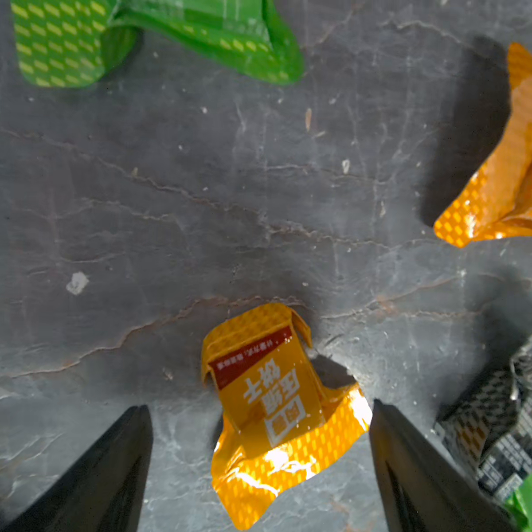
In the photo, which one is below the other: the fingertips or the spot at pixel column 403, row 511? the spot at pixel column 403, row 511
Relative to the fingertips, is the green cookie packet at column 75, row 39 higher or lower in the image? higher
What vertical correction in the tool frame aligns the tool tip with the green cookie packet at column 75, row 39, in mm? 102mm up
